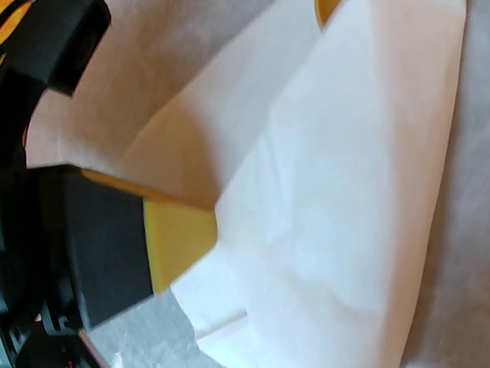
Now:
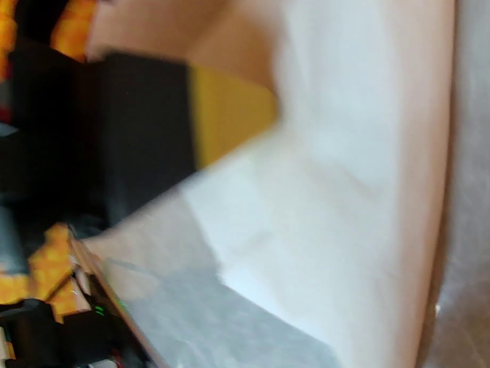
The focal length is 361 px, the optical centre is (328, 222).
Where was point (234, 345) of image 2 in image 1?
out of view
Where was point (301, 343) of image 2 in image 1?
out of view
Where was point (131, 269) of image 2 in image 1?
hidden
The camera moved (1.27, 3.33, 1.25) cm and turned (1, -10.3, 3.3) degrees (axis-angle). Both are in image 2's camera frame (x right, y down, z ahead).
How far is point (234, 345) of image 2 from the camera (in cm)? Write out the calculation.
Match in image 1: out of view, so can't triangulate
Depth ≈ 17.4 cm
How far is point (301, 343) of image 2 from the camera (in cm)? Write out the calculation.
Match in image 1: out of view, so can't triangulate
Depth ≈ 14.1 cm
